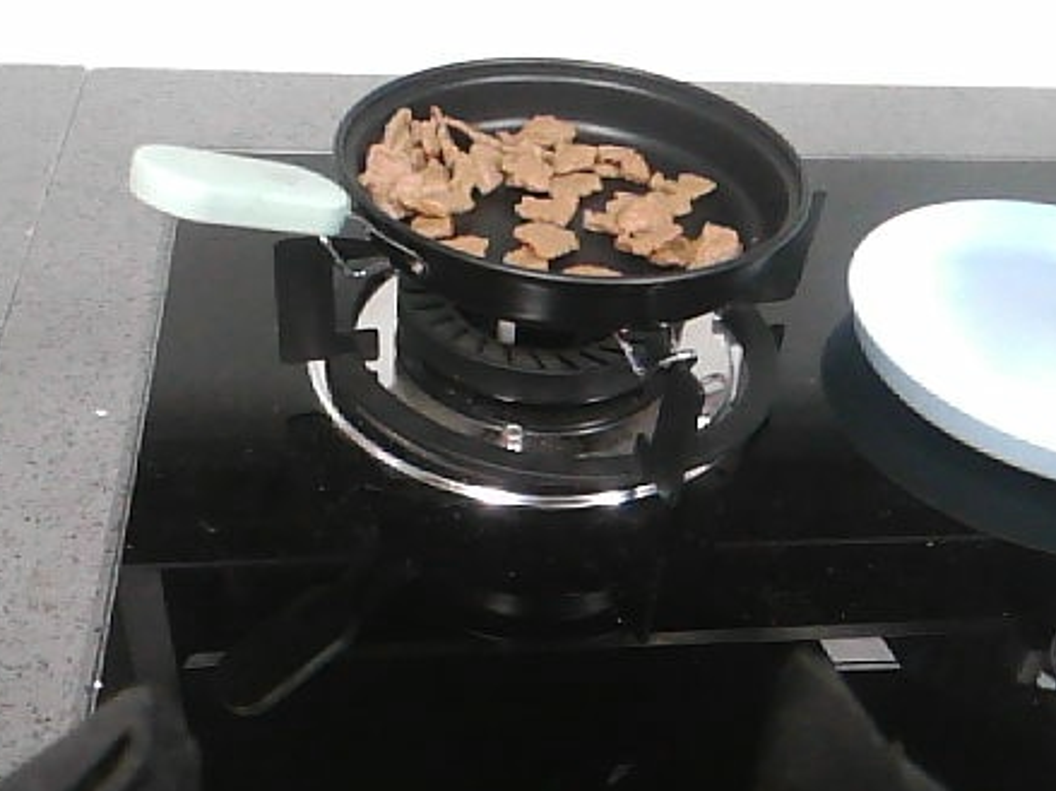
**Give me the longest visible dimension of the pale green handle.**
close to 6.2 cm

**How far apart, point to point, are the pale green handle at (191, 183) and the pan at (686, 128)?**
Just about 21.8 cm.

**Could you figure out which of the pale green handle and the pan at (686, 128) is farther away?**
The pan lies farther out.

